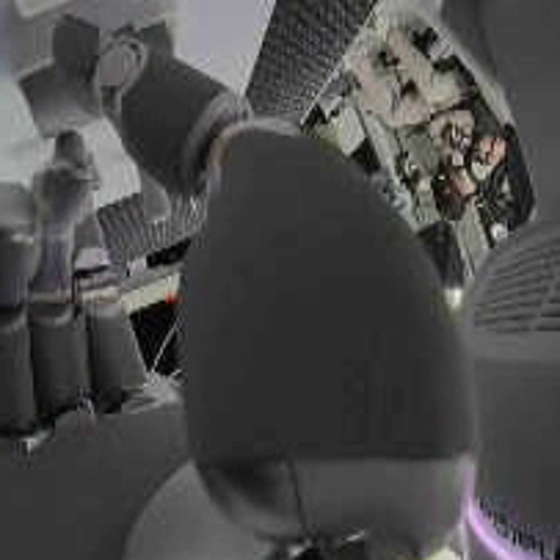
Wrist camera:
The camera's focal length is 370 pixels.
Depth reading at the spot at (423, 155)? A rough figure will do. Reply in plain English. It's roughly 2.7 m from the lens.
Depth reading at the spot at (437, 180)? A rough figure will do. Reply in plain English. It's roughly 2.7 m from the lens.
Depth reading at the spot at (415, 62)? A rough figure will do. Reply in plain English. It's roughly 2.1 m from the lens.
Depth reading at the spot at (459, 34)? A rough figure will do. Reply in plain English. It's roughly 0.3 m from the lens.
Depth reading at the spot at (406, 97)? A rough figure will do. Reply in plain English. It's roughly 2.4 m from the lens.
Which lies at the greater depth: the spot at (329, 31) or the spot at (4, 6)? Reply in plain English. the spot at (329, 31)
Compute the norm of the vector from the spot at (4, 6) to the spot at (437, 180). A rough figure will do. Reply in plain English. Roughly 2.9 m in a straight line.
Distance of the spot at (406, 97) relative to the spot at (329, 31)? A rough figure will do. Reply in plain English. approx 2.4 m
